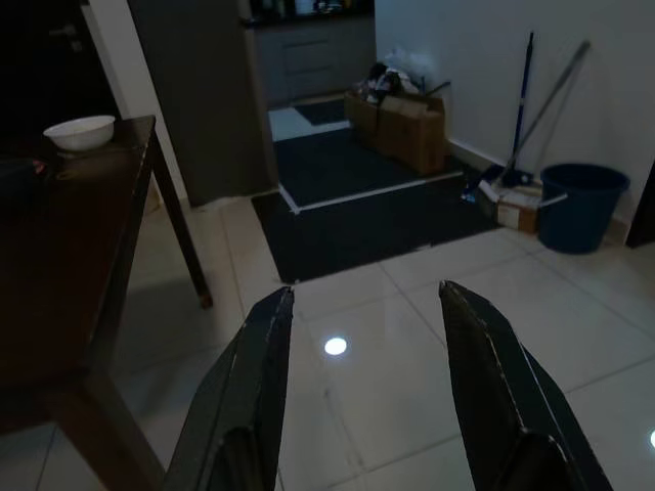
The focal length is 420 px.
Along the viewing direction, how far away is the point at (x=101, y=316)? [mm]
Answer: about 449 millimeters
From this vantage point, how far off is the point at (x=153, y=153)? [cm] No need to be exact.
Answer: about 102 centimeters
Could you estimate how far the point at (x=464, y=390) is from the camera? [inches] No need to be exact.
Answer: about 4 inches
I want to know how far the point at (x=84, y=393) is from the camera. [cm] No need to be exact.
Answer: about 38 centimeters
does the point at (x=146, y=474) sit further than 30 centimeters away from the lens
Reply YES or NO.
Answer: YES
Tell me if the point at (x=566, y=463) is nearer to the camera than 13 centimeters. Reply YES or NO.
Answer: YES
